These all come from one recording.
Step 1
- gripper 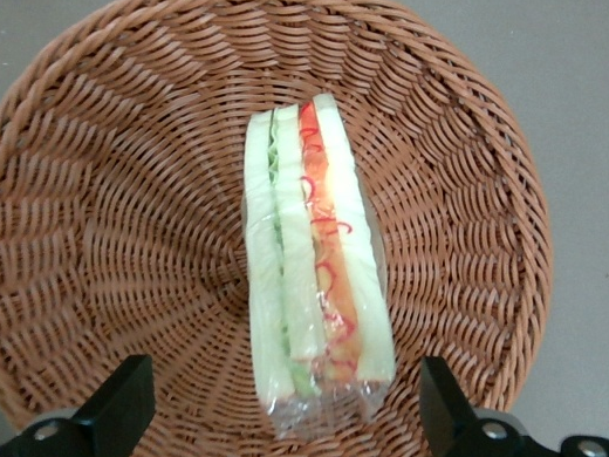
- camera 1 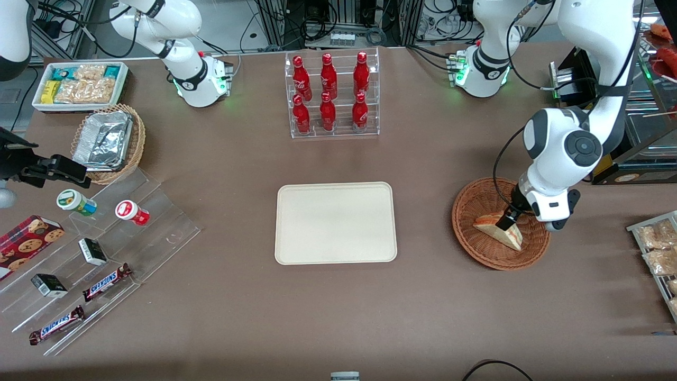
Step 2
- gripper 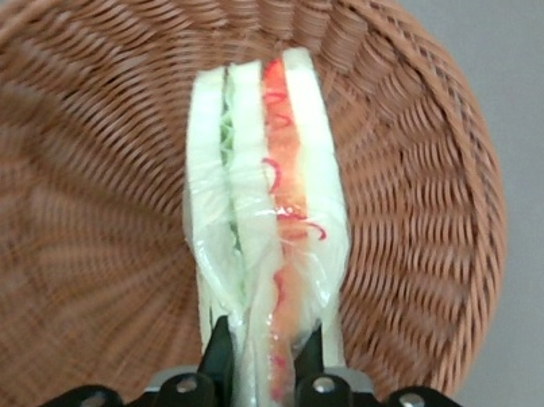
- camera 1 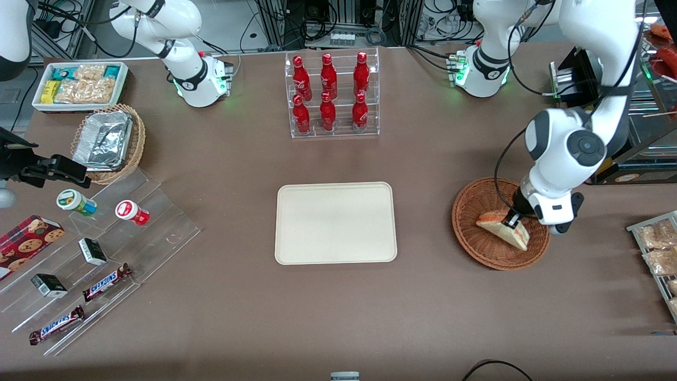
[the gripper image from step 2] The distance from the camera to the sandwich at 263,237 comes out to 176 millimeters.
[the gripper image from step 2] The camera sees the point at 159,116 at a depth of 293 millimeters.
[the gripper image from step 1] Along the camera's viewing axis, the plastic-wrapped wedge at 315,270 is 167 millimeters out.
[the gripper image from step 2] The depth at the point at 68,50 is 271 millimeters.
